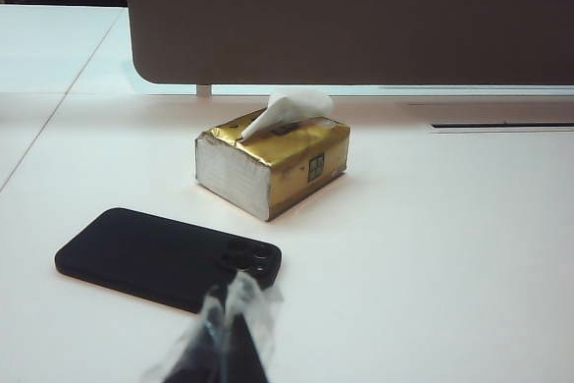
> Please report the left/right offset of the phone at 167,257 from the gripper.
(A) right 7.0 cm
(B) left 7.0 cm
B
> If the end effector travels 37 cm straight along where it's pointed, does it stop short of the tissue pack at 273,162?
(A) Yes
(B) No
B
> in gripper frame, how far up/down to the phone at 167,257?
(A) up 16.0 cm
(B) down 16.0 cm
B
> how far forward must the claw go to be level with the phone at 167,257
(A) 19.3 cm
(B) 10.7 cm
A
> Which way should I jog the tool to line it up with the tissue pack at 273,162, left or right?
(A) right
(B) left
A
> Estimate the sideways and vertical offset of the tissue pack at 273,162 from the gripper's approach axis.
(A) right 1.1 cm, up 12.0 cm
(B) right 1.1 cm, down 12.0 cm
B
